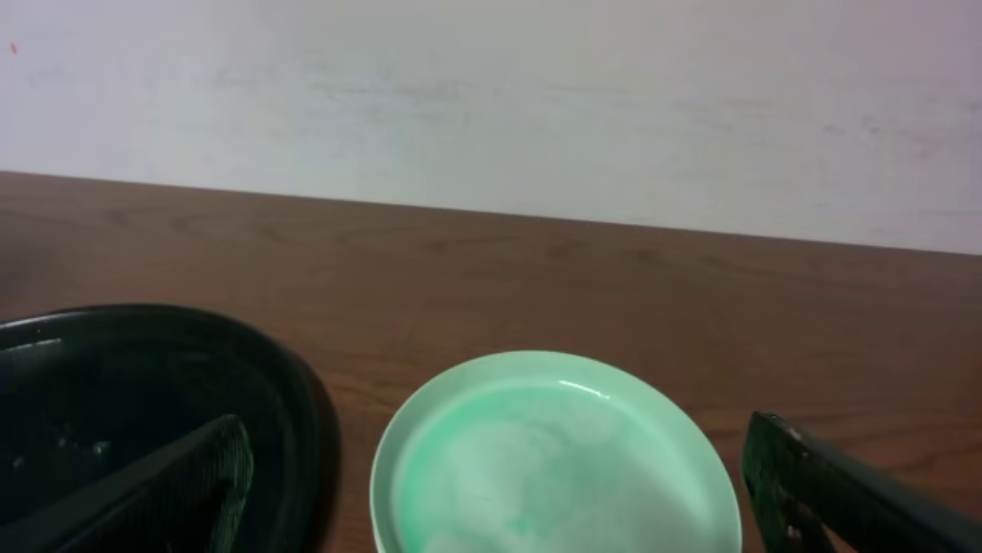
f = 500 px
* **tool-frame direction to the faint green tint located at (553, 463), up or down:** down
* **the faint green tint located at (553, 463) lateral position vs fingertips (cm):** right 4
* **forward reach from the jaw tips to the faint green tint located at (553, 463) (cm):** 15
